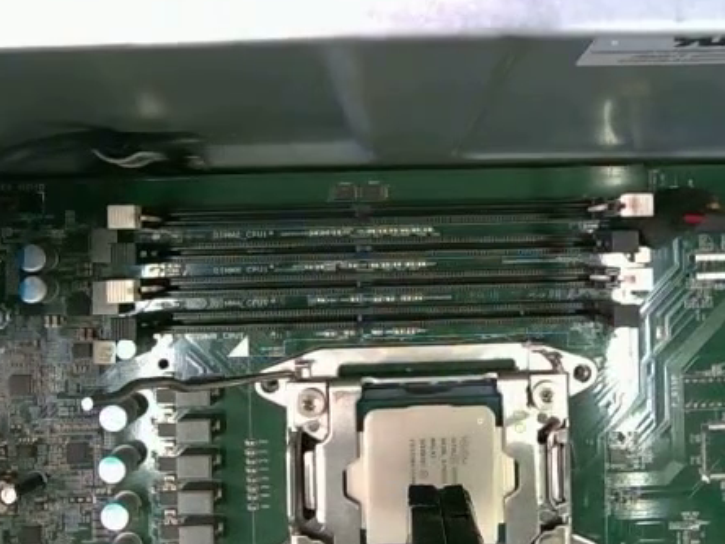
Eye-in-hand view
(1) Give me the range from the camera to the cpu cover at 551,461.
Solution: About 0.188 m.
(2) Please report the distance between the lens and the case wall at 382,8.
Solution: About 0.047 m.
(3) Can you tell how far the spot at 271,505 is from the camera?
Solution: About 0.199 m.
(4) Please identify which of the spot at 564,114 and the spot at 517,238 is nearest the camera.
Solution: The spot at 564,114.
